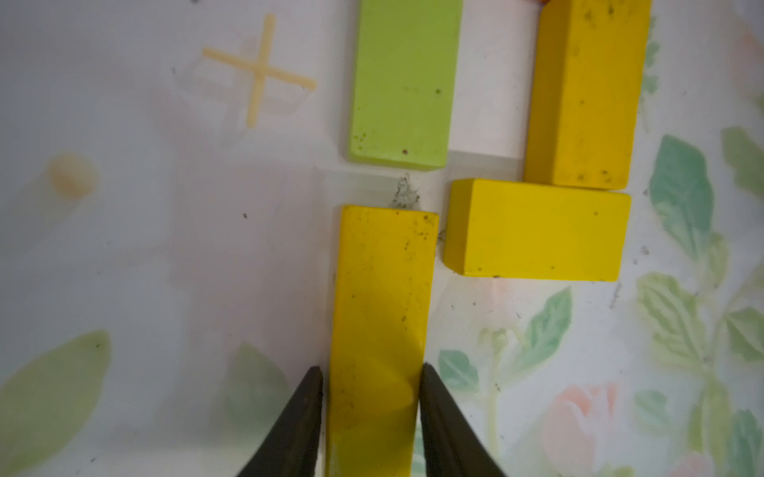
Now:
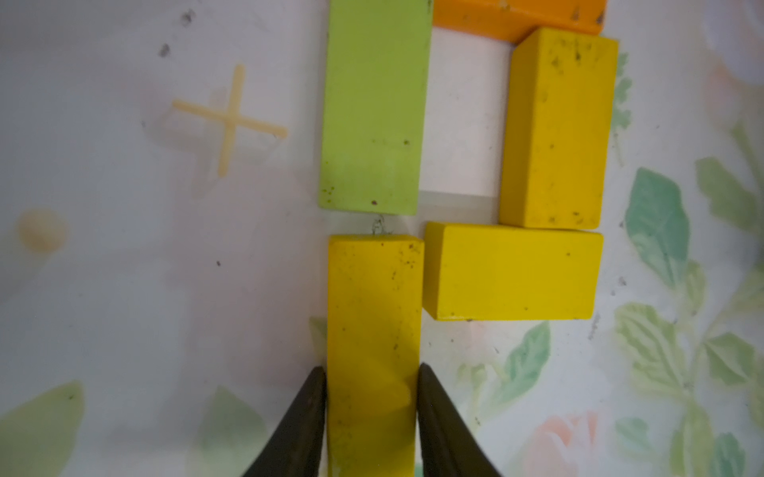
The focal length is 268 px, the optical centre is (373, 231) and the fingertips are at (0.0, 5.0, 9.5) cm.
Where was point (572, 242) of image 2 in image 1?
[600, 201]
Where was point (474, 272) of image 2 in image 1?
[501, 228]
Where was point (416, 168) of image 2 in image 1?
[447, 119]
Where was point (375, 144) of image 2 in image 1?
[407, 91]
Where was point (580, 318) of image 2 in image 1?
[606, 280]
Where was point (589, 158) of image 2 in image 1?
[619, 115]
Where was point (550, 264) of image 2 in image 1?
[578, 222]
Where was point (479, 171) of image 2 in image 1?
[505, 132]
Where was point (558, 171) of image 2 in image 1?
[588, 128]
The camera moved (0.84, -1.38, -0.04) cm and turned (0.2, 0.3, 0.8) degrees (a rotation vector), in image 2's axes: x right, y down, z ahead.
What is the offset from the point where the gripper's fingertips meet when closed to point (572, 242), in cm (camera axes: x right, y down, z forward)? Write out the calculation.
Match in image 1: (600, 201)
Lens distortion: small
Without the rotation = (600, 201) rotated by (-0.2, -0.3, -0.8) degrees = (597, 199)
Parallax in y = 199 - 242 = -43 px
Pixels from centre = 199 - 231 = -32 px
Depth = (focal length * move down - pixels from centre * move ahead) / parallax = (268 * (-1.38) - (-32) * (-0.04)) / (-43) = (-369.84 - 1.28) / (-43) = -371.12 / (-43) = 8.6 cm
Right of the camera = (x - centre x) * depth / focal length = (572 - 373) * 8.6 / 268 = 6.4 cm
Down from the camera = (y - centre y) * depth / focal length = (242 - 231) * 8.6 / 268 = 0.4 cm
From the fingertips = (right, down, depth) - fingertips = (6.4, 0.4, 8.6) - (0.0, 5.0, 9.5) = (6.4, -4.6, -0.9) cm
If I closed now, would that point be between the fingertips? no
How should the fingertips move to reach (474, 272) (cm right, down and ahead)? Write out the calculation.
Match in image 1: (501, 228)
Lens distortion: small
Without the rotation = (501, 228) rotated by (-0.2, -0.3, -0.8) degrees = (499, 227)
Parallax in y = 227 - 272 = -45 px
Pixels from centre = 227 - 231 = -4 px
Depth = (focal length * move down - pixels from centre * move ahead) / parallax = (268 * (-1.38) - (-4) * (-0.04)) / (-45) = (-369.84 - 0.16) / (-45) = -370 / (-45) = 8.2 cm
Right of the camera = (x - centre x) * depth / focal length = (474 - 373) * 8.2 / 268 = 3.1 cm
Down from the camera = (y - centre y) * depth / focal length = (272 - 231) * 8.2 / 268 = 1.3 cm
From the fingertips = (right, down, depth) - fingertips = (3.1, 1.3, 8.2) - (0.0, 5.0, 9.5) = (3.1, -3.7, -1.3) cm
If I closed now, would that point be between the fingertips? no
